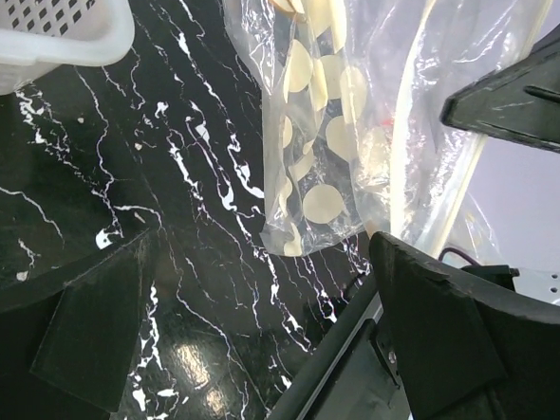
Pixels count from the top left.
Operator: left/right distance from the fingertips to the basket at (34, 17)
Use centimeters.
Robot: 15.6 centimeters left
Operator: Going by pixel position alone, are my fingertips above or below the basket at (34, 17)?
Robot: below
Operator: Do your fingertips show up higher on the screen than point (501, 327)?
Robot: yes
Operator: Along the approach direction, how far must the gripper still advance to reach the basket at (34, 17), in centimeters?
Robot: 16.6 centimeters
